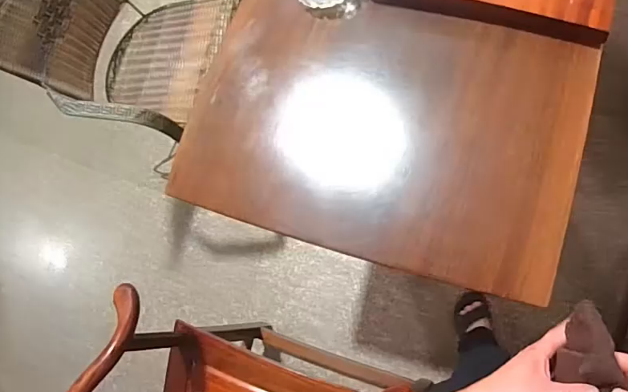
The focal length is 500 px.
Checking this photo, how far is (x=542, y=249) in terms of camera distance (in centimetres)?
66.9

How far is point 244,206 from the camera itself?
88.9cm

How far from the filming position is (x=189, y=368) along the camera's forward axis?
45.42 inches

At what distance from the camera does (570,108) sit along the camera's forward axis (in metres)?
0.694

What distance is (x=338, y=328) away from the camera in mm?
1517

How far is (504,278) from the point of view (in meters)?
0.685

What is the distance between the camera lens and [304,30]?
0.921 meters

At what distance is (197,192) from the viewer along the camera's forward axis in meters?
0.915

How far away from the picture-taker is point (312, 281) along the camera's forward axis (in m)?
1.605
